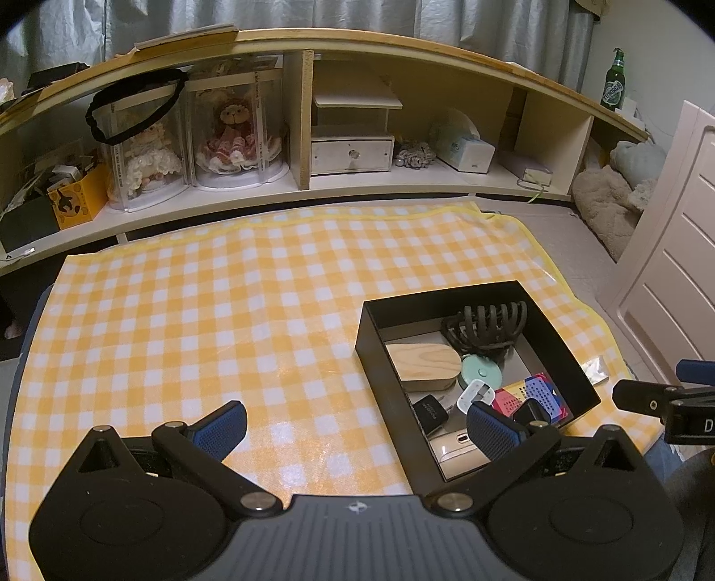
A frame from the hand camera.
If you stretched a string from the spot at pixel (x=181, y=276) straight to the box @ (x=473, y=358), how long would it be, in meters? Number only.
0.365
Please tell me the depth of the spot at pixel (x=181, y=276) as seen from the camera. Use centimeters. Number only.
37.9
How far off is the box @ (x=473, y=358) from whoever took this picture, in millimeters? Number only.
349
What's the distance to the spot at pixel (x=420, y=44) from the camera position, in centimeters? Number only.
39.0
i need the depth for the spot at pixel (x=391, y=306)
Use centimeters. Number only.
32.3
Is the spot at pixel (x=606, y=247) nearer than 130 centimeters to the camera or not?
Yes
